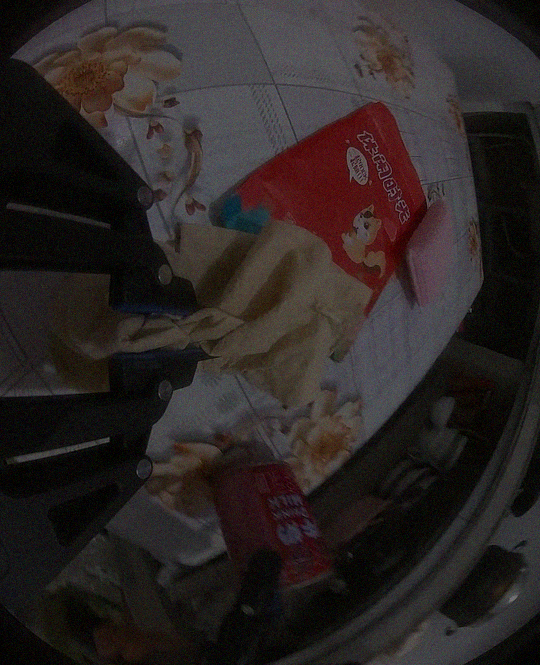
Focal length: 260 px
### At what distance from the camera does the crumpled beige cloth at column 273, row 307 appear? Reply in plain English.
Depth: 9.9 centimeters.

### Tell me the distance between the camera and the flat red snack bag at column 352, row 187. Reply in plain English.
It's about 16.3 centimeters away.

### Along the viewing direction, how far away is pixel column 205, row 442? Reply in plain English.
About 15.7 centimeters from the camera.

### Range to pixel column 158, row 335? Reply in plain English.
I'd estimate 8.2 centimeters.

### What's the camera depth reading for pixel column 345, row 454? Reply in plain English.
It's 26.0 centimeters away.

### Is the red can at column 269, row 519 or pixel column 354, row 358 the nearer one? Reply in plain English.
The red can at column 269, row 519 is closer.

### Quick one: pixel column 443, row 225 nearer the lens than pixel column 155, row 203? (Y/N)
N

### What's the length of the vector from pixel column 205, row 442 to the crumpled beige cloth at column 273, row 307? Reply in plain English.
Best guess: 11.2 centimeters.

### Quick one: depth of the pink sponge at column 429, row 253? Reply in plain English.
19.6 centimeters from the camera.

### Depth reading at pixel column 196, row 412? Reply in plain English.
I'd say 14.7 centimeters.

